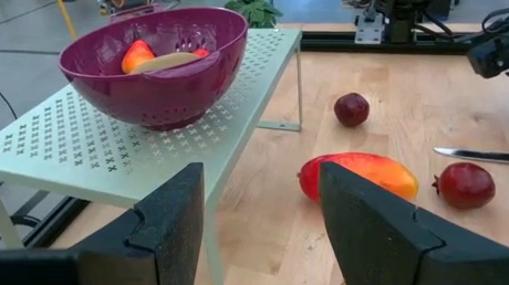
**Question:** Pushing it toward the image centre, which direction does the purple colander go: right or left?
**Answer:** right

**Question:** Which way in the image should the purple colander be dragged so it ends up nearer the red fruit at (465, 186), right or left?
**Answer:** right

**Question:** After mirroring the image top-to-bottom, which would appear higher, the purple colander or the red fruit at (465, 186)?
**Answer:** the red fruit

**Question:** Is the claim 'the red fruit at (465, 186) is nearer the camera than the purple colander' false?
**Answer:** yes

